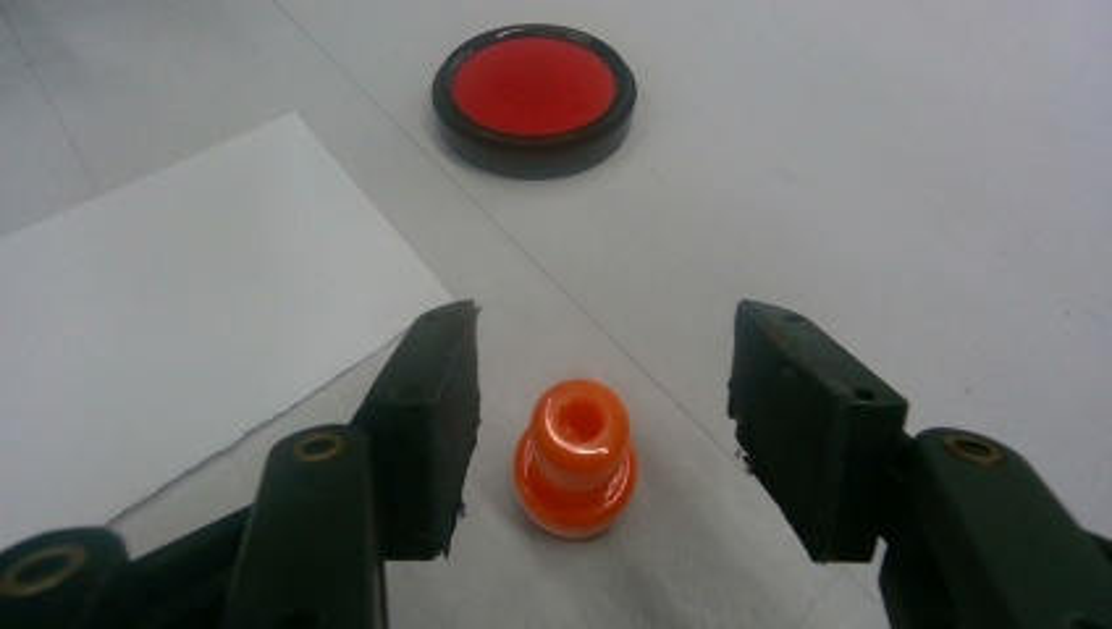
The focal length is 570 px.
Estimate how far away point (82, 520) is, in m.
0.127
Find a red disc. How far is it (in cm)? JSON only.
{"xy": [533, 85], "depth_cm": 19.3}
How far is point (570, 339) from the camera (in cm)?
15.4
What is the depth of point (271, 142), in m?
0.195
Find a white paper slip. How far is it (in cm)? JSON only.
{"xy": [203, 294], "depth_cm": 16.1}
